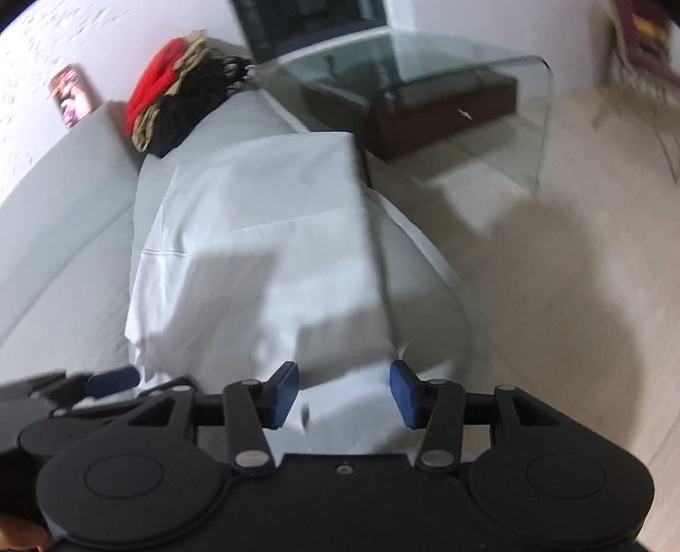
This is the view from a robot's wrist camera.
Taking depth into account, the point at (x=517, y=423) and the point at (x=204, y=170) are 32.6 cm apart.
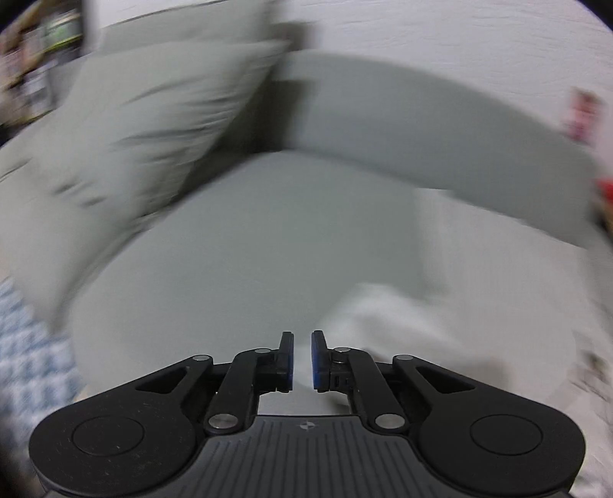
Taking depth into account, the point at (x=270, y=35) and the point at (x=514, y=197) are 64.8 cm apart.
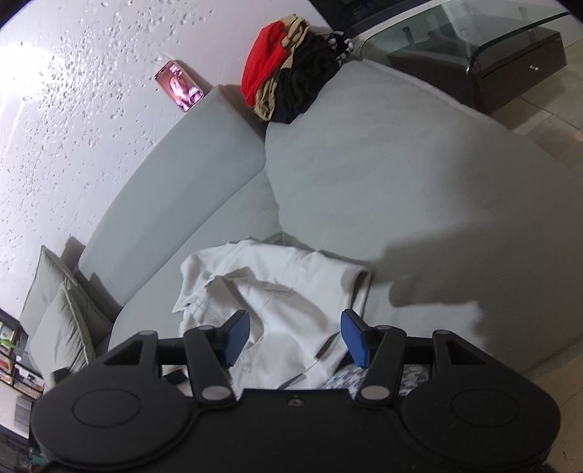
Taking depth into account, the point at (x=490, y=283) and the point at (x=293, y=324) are 16.4 cm apart.
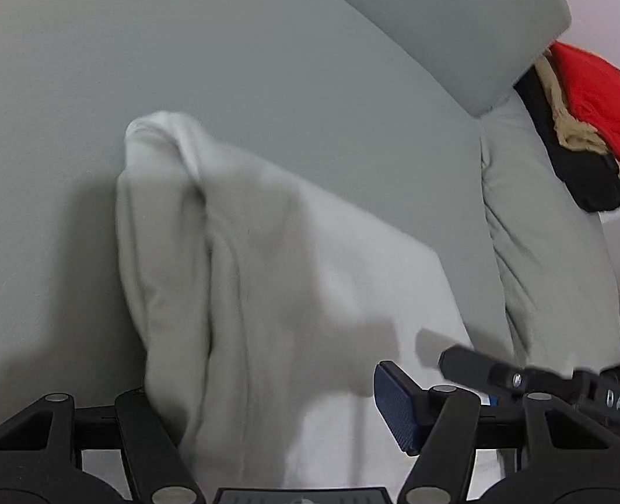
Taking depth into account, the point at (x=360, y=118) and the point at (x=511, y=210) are 27.4 cm apart.
